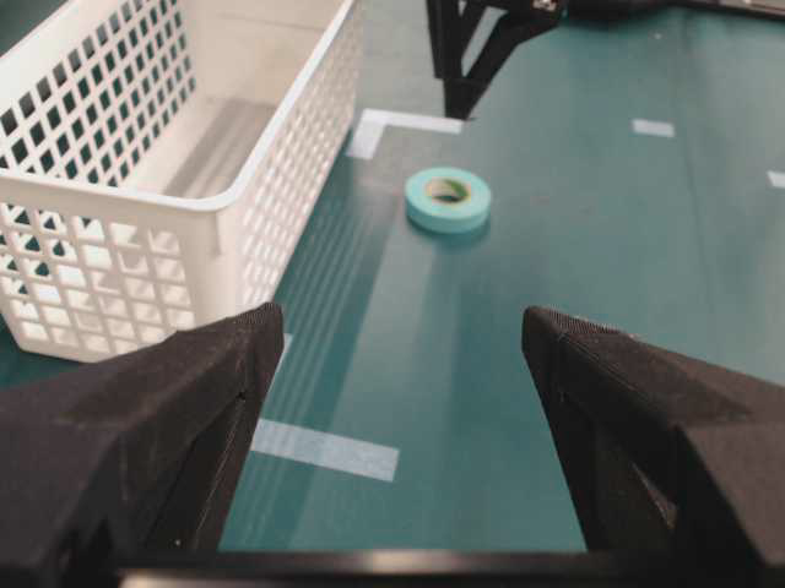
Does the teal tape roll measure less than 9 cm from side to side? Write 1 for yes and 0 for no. 1
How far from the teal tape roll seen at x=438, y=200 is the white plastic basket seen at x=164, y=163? 17.4 cm
